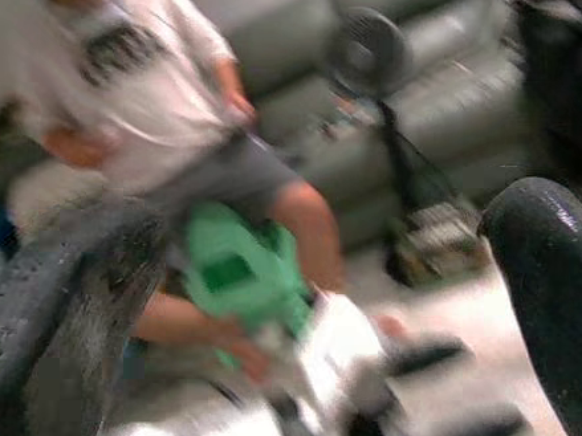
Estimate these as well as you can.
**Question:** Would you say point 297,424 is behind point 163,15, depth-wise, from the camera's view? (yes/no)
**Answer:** no

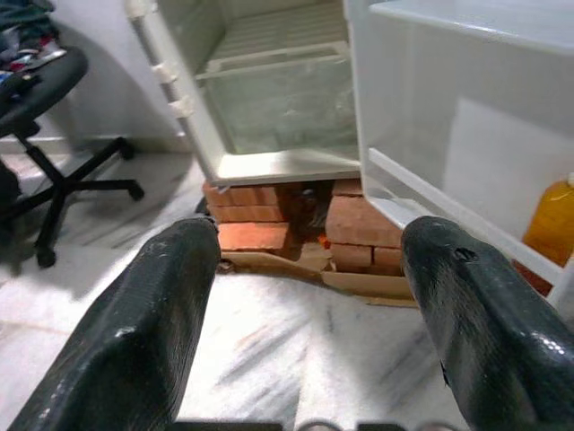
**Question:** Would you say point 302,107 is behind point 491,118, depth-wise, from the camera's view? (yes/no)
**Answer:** yes

